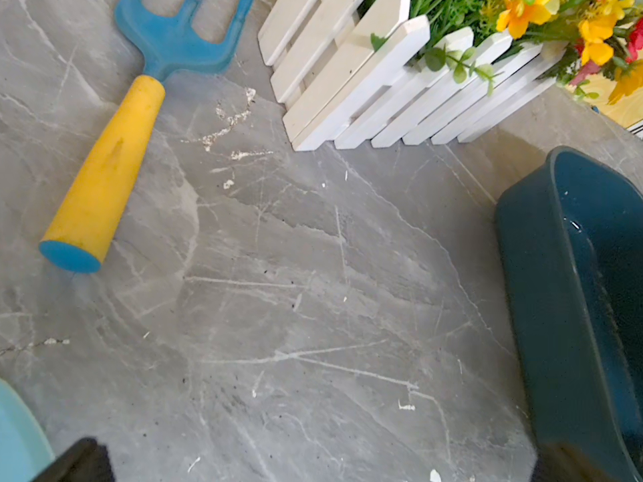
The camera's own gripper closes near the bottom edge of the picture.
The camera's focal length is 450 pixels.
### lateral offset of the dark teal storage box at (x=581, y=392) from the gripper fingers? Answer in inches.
6.6 right

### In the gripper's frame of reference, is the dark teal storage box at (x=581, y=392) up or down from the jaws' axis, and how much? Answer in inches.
5.3 down

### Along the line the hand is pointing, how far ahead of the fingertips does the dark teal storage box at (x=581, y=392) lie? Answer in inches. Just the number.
5.5

